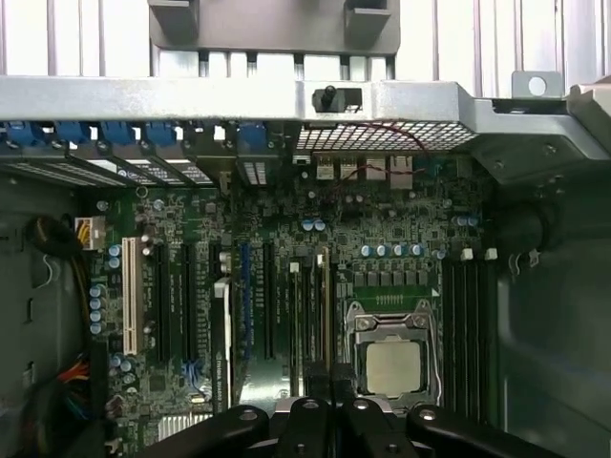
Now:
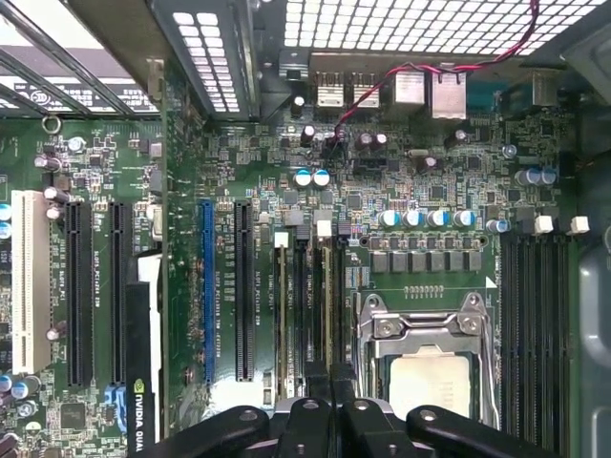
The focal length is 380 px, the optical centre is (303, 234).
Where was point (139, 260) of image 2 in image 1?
[215, 283]
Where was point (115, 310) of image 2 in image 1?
[186, 314]
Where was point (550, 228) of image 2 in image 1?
[471, 257]
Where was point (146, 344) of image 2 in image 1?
[222, 332]
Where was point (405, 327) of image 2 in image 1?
[376, 323]
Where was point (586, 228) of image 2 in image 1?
[495, 256]
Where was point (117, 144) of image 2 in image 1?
[184, 204]
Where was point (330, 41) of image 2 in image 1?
[324, 146]
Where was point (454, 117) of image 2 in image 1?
[405, 188]
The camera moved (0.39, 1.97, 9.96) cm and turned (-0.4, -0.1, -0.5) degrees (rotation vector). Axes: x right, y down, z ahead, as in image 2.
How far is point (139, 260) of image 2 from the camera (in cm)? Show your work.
Same point in image 1: (215, 283)
Lens distortion: small
Corrected for the turn = (215, 283) rotated by (0.4, 0.1, 0.5) degrees = (215, 280)
Shift in x = 215 - 139 = 76 px
Pixels from centre = 215 - 303 = -88 px
Depth = (focal length * move right - pixels from centre * move ahead) / shift = (380 * 0.39 - (-88) * 9.96) / 76 = (148.2 - (-876.48)) / 76 = 1024.68 / 76 = 13.5 cm
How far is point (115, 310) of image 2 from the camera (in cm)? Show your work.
Same point in image 1: (186, 314)
Lens distortion: small
Corrected for the turn = (186, 314) rotated by (0.4, 0.1, 0.5) degrees = (186, 310)
Shift in x = 186 - 115 = 71 px
Pixels from centre = 186 - 303 = -117 px
Depth = (focal length * move right - pixels from centre * move ahead) / shift = (380 * 0.39 - (-117) * 9.96) / 71 = (148.2 - (-1165.32)) / 71 = 1313.52 / 71 = 18.5 cm
